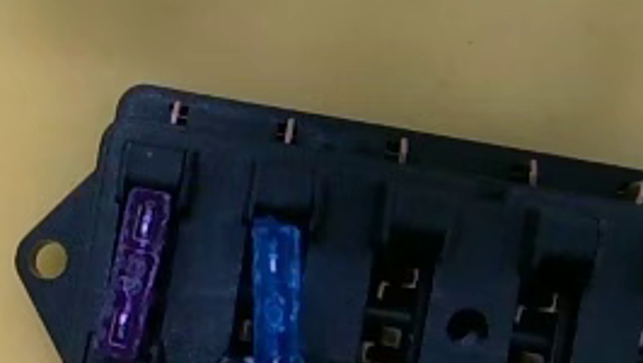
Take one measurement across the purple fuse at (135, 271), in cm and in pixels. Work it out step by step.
True size ≈ 1.9 cm
Opposite edges: (118, 359), (151, 190)
Apparent size = √((151 - 118)² + (359 - 190)²) = 172 px
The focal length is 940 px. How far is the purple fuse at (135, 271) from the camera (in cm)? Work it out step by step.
Depth = focal length · true size / apparent size = 940 · 1.9 / 172 = 10.4 cm
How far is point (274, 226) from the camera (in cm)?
10.6
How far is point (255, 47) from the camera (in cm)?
13.0
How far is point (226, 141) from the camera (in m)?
0.11
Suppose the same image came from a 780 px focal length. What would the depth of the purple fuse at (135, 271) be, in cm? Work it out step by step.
Depth = focal length · true size / apparent size = 780 · 1.9 / 172 = 8.6 cm
